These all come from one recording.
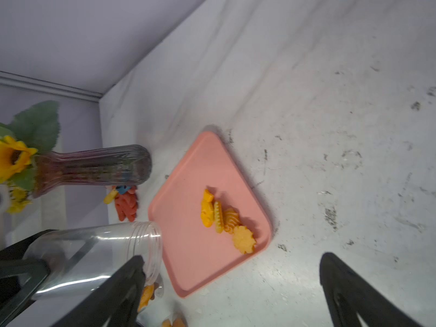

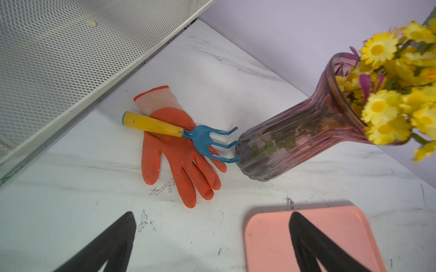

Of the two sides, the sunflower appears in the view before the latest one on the left.
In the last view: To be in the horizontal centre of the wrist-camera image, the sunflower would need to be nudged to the left.
